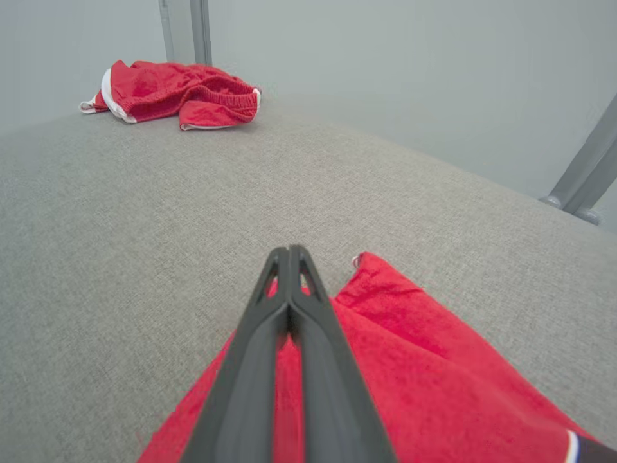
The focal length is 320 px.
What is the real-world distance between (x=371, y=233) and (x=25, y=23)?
0.769 m

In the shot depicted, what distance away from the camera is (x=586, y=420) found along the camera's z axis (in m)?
0.164

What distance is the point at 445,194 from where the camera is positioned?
31.1 centimetres

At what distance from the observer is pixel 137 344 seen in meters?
0.171

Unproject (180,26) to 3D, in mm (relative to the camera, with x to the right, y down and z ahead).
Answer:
(-342, -554, 808)

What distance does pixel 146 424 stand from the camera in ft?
0.472

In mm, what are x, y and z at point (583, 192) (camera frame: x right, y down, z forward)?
(433, -62, 528)

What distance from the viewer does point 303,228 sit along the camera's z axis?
0.815 feet

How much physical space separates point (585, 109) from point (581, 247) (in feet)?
1.088

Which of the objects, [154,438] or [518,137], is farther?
[518,137]

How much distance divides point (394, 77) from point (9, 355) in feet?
2.224

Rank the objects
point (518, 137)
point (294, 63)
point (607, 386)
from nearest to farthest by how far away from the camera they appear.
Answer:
point (607, 386) → point (518, 137) → point (294, 63)

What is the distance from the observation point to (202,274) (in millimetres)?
208

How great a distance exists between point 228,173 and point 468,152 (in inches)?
19.20

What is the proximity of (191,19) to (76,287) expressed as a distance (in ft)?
2.937

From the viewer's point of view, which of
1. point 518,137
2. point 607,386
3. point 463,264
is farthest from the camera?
point 518,137

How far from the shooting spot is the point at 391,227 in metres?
0.262

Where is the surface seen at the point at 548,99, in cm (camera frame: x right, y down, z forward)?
(36.4, -20.1, 50.2)

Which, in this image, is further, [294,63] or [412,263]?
[294,63]

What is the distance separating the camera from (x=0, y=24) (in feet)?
1.637

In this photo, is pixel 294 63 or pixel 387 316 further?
pixel 294 63

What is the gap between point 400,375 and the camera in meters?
0.155

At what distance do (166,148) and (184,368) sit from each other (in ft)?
0.797
